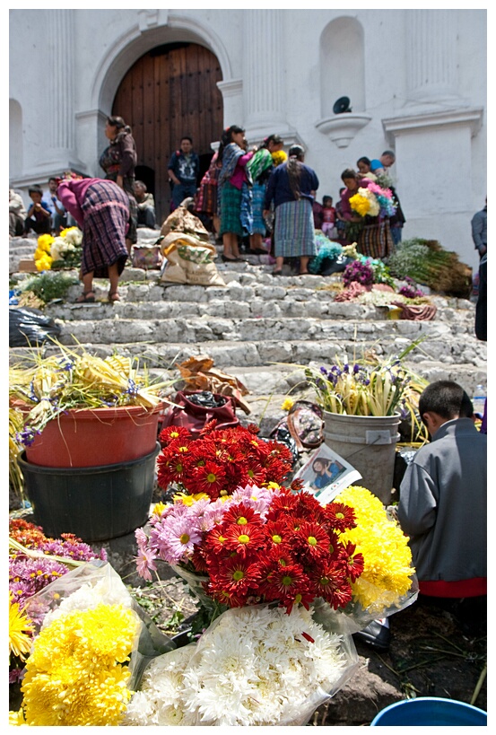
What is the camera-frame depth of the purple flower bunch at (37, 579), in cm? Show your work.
Edges: (8, 569), (68, 569)
Real size across the view ≈ 17.1 cm
Apparent size = 68 - 8 = 60 px
Focal length ≈ 500 px
Depth = focal length × real size / apparent size = 500 × 17.1 / 60 = 142.5 cm
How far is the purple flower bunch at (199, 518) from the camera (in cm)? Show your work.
Edges: (137, 551), (278, 489)
Real size across the view ≈ 34.7 cm
Apparent size = √((278 - 137)² + (551 - 489)²) = 154 px
Depth = focal length × real size / apparent size = 500 × 34.7 / 154 = 112.7 cm
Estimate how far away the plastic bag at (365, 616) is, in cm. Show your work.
Edges: (325, 626), (418, 590)
Real size across the view ≈ 23.9 cm
Apparent size = √((418 - 325)² + (626 - 590)²) = 100 px
Depth = focal length × real size / apparent size = 500 × 23.9 / 100 = 119.5 cm
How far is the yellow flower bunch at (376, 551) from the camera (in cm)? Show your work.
Edges: (356, 486), (381, 616)
Real size across the view ≈ 31.3 cm
Apparent size = √((381 - 356)² + (616 - 486)²) = 132 px
Depth = focal length × real size / apparent size = 500 × 31.3 / 132 = 118.6 cm
